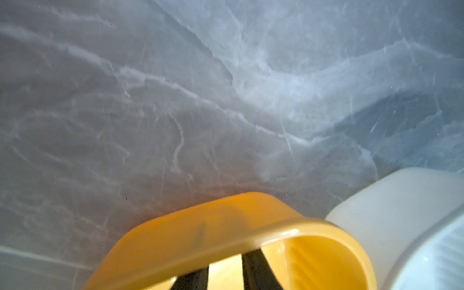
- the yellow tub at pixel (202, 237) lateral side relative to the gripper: left
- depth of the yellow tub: 7.9 centimetres
